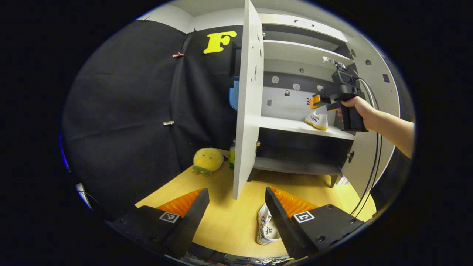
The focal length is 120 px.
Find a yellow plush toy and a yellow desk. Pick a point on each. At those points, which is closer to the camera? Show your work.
Yellow plush toy: pixel (208, 161), depth ≈ 55.0 cm
Yellow desk: pixel (222, 222), depth ≈ 28.5 cm
Comparison: 28.5 < 55.0
Closer to the camera: yellow desk
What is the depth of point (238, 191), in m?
0.268
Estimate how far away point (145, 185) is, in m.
0.618
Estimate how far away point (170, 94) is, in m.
0.814
